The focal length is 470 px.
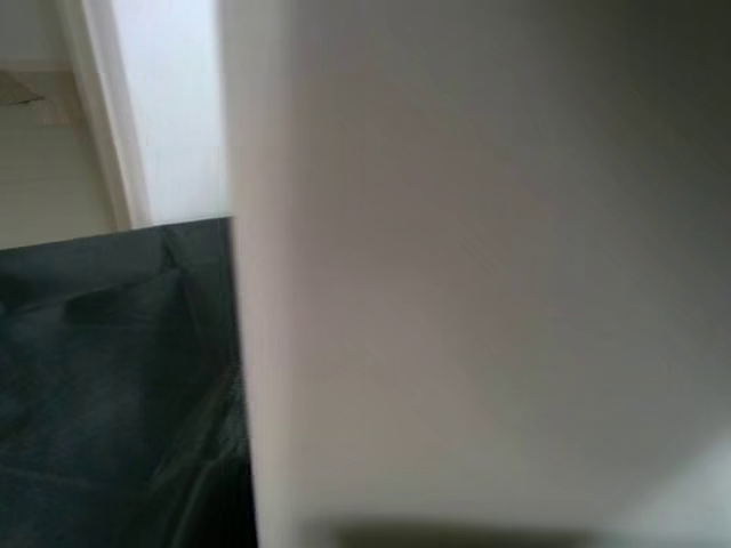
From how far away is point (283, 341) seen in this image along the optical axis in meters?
0.037

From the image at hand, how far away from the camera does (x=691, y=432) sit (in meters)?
0.033

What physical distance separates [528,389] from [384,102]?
0.022m

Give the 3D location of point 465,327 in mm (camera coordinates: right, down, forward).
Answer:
(7, 4, 33)

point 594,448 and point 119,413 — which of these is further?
point 119,413

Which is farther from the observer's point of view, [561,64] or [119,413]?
[119,413]

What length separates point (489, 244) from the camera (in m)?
0.031

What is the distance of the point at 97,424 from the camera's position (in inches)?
4.31

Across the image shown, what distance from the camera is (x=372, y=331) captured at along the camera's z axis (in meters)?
0.034

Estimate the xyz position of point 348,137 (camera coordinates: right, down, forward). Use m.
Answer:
(-0.001, -0.009, 0.030)

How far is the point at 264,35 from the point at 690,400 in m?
0.038

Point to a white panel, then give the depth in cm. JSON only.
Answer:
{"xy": [480, 262], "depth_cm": 3.1}

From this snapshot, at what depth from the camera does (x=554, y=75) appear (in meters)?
0.026

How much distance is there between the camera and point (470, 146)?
2.9 centimetres

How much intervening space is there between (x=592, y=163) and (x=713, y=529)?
7.2 cm

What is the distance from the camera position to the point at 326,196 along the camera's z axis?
1.25 inches
